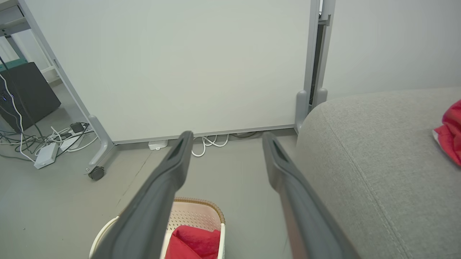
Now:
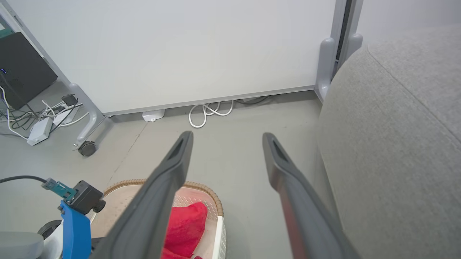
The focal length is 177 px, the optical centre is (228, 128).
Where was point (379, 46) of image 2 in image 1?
[326, 107]
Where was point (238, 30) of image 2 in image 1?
[235, 83]
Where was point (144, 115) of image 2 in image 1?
[150, 144]
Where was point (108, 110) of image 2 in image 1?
[119, 139]
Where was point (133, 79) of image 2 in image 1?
[146, 114]
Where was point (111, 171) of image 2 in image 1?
[119, 194]
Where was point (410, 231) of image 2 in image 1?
[336, 217]
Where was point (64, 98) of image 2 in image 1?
[72, 125]
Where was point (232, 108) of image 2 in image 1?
[228, 140]
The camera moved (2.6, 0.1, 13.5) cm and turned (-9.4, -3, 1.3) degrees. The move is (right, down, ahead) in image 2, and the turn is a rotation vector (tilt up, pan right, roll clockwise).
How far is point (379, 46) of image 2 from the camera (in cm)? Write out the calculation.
In image 1: (326, 107)
Lens distortion: too large to triangulate
Depth by eye ≈ 25.0 cm
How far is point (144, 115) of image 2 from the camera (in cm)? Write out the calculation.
In image 1: (150, 144)
Lens distortion: small
Corrected for the turn = (150, 144) rotated by (9.4, 3, -1.3) degrees = (161, 116)
Parallax in x = 161 - 144 = 17 px
Pixels from centre = 161 - 228 = -67 px
Depth = (focal length * move right - pixels from centre * move ahead) / parallax = (177 * 2.6 - (-67) * 13.5) / 17 = (460.2 - (-904.5)) / 17 = 1364.7 / 17 = 80.3 cm
